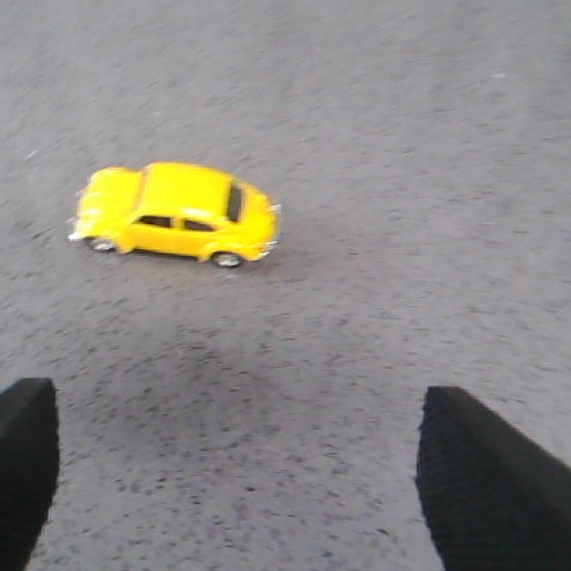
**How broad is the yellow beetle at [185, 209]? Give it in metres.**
About 0.049 m.

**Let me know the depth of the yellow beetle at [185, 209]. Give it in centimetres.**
About 32.8 cm.

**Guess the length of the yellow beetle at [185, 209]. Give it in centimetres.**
About 10.8 cm.

